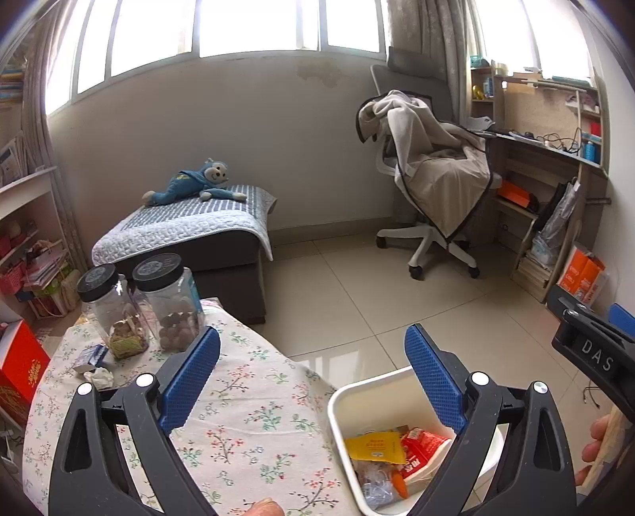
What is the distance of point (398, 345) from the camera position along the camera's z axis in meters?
0.708

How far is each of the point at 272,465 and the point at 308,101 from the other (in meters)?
1.312

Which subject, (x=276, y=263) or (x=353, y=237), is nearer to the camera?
(x=276, y=263)

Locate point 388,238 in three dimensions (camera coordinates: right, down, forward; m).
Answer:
(0.422, -0.134, 1.314)

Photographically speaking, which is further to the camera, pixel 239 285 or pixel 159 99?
pixel 159 99

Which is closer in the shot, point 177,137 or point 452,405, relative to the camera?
point 452,405

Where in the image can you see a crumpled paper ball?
[99, 376]

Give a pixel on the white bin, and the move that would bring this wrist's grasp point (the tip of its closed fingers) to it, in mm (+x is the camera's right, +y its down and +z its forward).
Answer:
(356,393), offset (66, 160, 193)

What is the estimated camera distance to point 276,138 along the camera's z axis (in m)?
1.073

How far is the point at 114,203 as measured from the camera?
3.097ft

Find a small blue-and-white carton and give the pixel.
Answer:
(89, 355)

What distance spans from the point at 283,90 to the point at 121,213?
1.037m

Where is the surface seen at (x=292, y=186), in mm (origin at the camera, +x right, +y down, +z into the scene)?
(-103, -393, 1214)

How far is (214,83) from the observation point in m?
0.849

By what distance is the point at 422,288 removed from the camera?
0.952 metres

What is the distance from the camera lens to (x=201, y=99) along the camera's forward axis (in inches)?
34.28

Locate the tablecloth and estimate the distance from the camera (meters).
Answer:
[254,417], 0.283 meters

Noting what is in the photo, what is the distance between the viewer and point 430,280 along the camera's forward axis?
100.3 cm

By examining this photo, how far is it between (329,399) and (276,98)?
3.953 feet

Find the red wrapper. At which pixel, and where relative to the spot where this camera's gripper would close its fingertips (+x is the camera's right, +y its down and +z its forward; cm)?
[420, 449], offset (20.0, 31.1, 19.3)

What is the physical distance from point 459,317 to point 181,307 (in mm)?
888

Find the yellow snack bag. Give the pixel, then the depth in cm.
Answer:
[374,447], 34.0 cm

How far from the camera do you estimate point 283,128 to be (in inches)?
41.66
